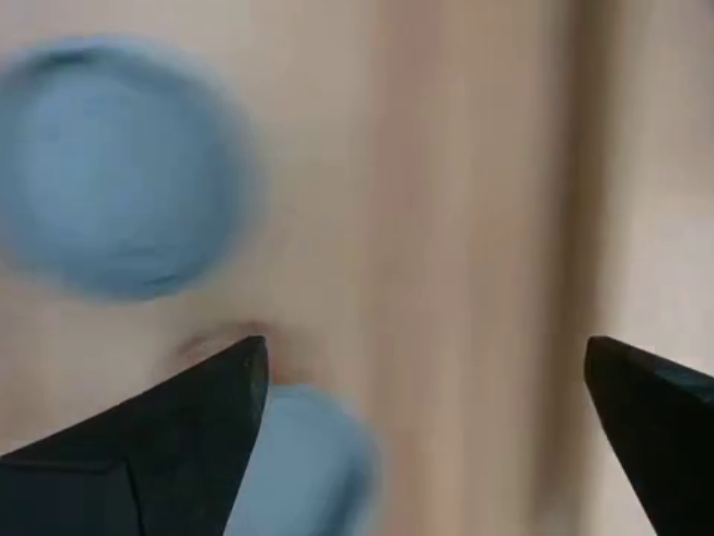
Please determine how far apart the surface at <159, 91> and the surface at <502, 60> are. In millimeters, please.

Around 128 millimeters.

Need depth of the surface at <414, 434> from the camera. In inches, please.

The camera is 8.0 inches from the surface at <414, 434>.

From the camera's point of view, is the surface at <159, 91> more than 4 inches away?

Yes

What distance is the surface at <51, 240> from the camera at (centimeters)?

About 12.8 centimeters.

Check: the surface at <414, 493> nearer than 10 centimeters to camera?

No

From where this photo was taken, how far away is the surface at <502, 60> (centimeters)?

Roughly 18.7 centimeters.

